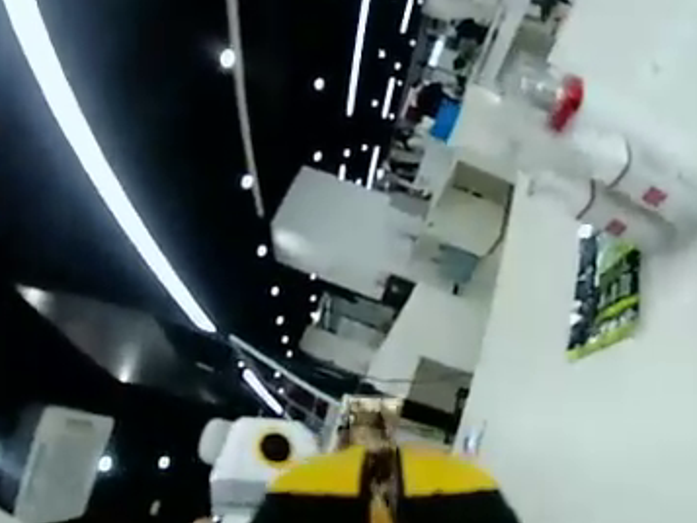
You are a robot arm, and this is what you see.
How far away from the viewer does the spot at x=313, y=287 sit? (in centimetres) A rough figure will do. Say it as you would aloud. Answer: five hundred thirty-four centimetres
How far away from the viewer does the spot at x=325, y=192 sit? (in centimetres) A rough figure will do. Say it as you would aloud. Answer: four hundred ninety-seven centimetres
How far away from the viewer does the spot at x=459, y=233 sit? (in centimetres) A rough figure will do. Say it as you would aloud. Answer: three hundred seventy-six centimetres
